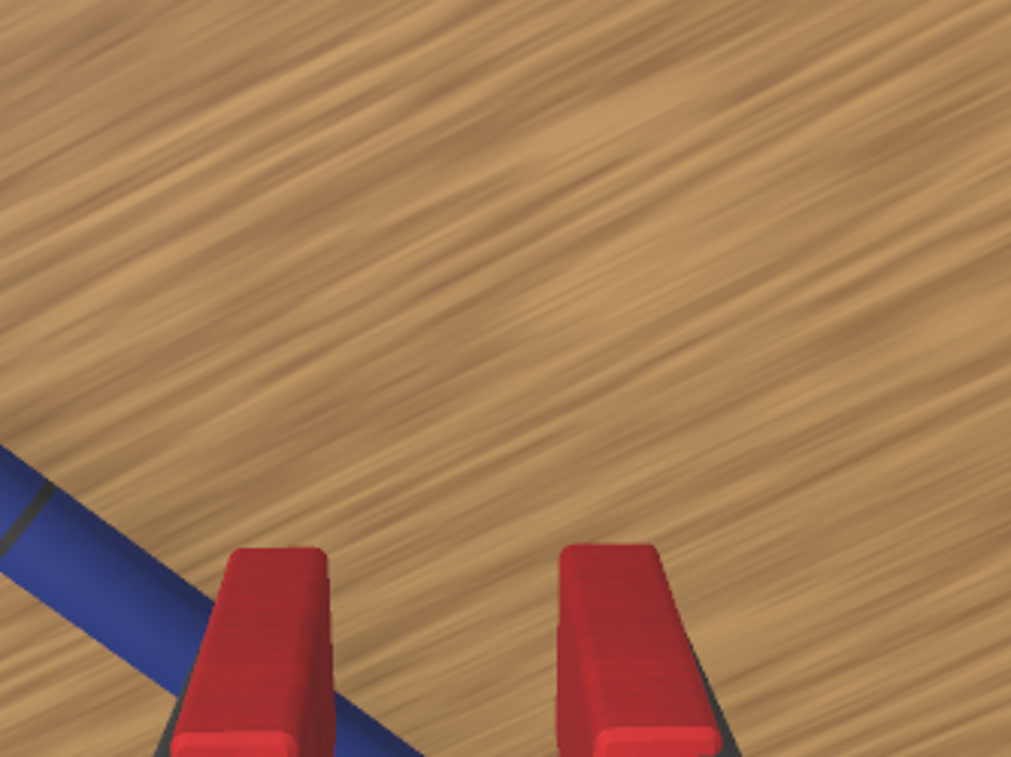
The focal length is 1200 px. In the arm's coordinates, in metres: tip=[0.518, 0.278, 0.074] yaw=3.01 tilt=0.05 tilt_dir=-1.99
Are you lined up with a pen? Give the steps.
Pen: at (71, 561)
Where the gripper would land: (441, 552)
Error right in the image: about -0.028 m
Error up in the image: about 0.003 m
Image right, in the arm's axes = (cos(yaw), sin(yaw)) = (cos(3.01), sin(3.01)) = (-0.991, 0.131)
Image up, in the arm's axes = (-sin(yaw), cos(yaw)) = (-0.131, -0.991)
Move = error right * image right + error up * image up = -0.028 * (-0.991, 0.131) + 0.003 * (-0.131, -0.991) = (0.027, -0.007) m
Target = tip + move = (0.518, 0.278) + (0.027, -0.007) = (0.545, 0.271) m
Distance to move = sqrt(0.027^2 + (-0.007)^2) = 0.028 m
Lined up (within 0.02 m)? 0.028 >= 0.02, so no
